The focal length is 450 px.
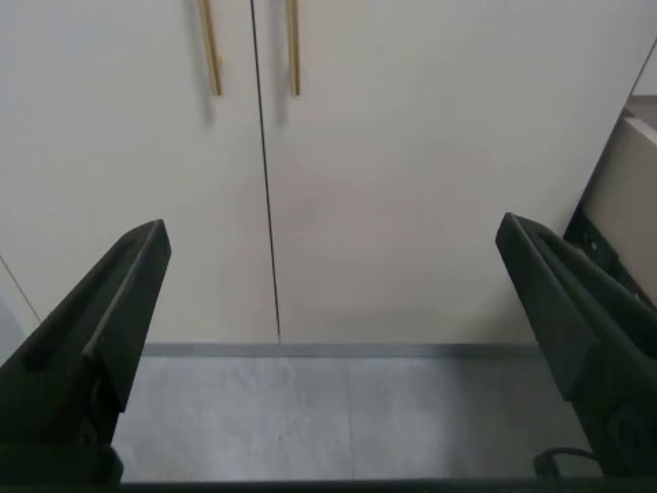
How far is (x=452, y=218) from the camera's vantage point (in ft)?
2.02

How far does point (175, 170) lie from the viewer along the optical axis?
0.54 meters

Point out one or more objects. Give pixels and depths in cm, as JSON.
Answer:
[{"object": "cabinet doors", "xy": [415, 163], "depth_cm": 55.4}]

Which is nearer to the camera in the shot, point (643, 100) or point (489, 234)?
point (643, 100)

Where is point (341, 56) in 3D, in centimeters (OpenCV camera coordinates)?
(1.2, -19.5, 46.3)

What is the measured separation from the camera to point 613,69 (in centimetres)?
48.8

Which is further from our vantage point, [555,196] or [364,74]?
[555,196]

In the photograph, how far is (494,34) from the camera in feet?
1.50

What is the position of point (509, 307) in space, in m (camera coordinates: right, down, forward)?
(0.292, 0.099, 0.742)

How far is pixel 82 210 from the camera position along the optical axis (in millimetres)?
575

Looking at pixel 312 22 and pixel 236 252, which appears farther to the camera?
pixel 236 252

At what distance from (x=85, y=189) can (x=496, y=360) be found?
2.626 ft

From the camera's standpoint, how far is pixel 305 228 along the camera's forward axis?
0.61 meters

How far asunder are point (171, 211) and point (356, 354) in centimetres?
49.1

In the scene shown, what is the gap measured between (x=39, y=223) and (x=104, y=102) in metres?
0.22

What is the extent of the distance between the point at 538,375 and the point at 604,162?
0.47 metres

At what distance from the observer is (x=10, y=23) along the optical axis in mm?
422

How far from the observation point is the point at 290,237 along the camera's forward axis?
2.052 feet
